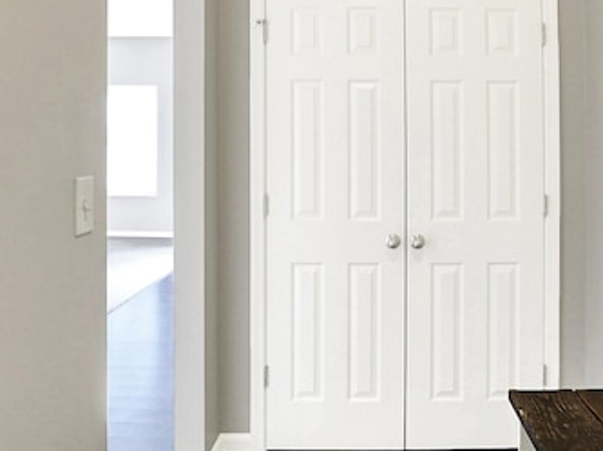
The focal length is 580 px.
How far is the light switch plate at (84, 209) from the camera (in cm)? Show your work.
Endpoints: (84, 176), (84, 235)
Actual span ≈ 13.2 cm
Span in the image = 235 − 176 = 59 px
Distance = focal length × actual span / span in the image = 580 × 13.2 / 59 = 129.8 cm
